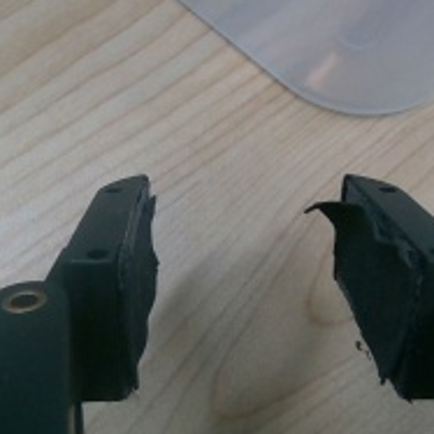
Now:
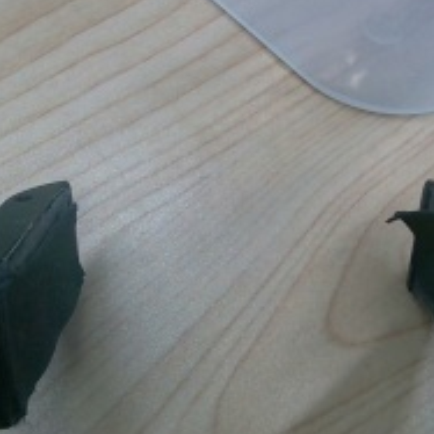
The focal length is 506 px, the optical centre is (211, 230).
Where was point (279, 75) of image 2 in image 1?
[263, 84]
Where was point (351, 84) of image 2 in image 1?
[327, 89]
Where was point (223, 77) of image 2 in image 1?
[211, 90]
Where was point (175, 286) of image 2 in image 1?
[174, 280]
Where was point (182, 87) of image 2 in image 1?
[174, 101]
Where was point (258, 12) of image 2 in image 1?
[241, 27]
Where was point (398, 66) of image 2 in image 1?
[370, 70]
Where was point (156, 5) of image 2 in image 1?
[148, 27]
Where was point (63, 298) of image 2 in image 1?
on the gripper
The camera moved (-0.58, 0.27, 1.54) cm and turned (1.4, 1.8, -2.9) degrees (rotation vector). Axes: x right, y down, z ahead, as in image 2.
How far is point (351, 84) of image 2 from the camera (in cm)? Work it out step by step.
In image 1: (327, 89)
Lens distortion: small
Corrected for the turn = (327, 89) rotated by (-1.4, -1.8, 2.9) degrees = (316, 109)
Shift in x = 316 - 351 = -35 px
Pixels from centre = 316 - 211 = 105 px
Depth = (focal length * move right - pixels from centre * move ahead) / shift = (506 * (-0.58) - 105 * 1.54) / (-35) = (-293.48 - 161.7) / (-35) = -455.18 / (-35) = 13.0 cm
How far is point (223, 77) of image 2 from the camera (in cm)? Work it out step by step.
In image 1: (211, 90)
Lens distortion: small
Corrected for the turn = (211, 90) rotated by (-1.4, -1.8, 2.9) degrees = (202, 103)
Shift in y = 103 - 77 = 26 px
Pixels from centre = 103 - 230 = -127 px
Depth = (focal length * move down - pixels from centre * move ahead) / shift = (506 * 0.27 - (-127) * 1.54) / 26 = (136.62 - (-195.58)) / 26 = 332.2 / 26 = 12.8 cm
